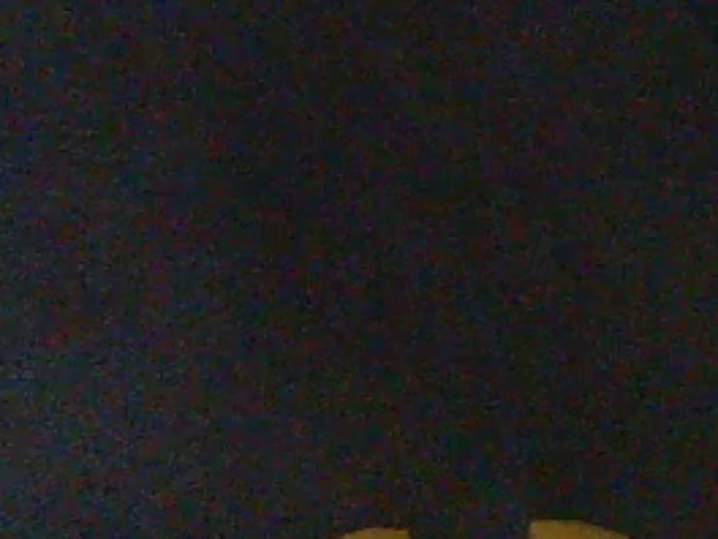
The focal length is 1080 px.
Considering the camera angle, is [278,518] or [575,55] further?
[278,518]

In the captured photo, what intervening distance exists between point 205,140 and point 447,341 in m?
0.028

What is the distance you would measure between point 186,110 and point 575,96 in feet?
0.113

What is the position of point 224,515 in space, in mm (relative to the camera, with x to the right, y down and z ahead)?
(-13, 24, 110)

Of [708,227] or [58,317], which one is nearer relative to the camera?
[708,227]

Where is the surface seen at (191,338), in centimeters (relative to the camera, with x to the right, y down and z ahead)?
(-1.6, 0.6, 10.4)

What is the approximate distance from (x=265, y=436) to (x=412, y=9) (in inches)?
1.72

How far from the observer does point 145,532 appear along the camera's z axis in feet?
0.376

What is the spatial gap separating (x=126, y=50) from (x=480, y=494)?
5.1cm

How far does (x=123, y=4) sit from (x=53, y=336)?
3.5 centimetres

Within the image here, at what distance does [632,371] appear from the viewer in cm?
9.1

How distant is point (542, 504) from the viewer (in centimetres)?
9.8

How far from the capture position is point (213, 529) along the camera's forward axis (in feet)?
0.365

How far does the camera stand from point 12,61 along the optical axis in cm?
10.0

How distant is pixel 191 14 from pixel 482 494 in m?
0.050

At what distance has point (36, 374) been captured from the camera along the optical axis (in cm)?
11.2

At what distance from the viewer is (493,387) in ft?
0.313

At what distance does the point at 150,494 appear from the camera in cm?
11.3

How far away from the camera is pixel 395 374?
98 millimetres

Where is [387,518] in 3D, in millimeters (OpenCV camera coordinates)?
(3, 23, 104)
